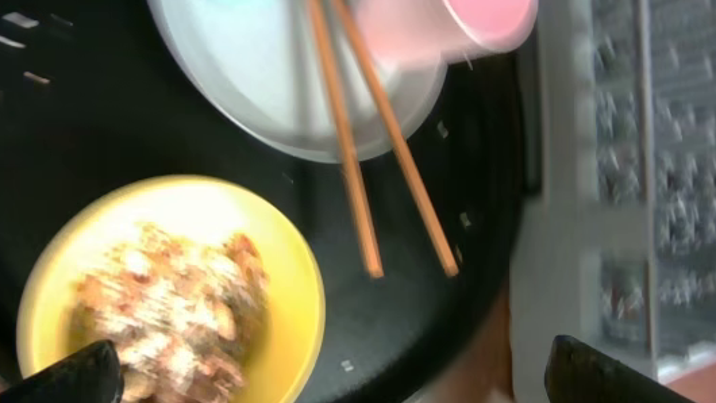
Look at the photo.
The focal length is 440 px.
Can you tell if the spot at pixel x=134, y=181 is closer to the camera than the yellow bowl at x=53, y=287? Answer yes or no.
no
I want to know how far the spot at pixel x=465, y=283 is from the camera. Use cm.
approximately 32.6 centimetres
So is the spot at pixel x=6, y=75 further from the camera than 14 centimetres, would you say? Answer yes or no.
yes
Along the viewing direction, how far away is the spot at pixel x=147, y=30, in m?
approximately 0.220 metres
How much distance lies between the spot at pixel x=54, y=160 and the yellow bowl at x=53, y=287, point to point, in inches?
approximately 2.5 inches
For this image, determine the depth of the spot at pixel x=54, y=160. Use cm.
approximately 19.5 centimetres
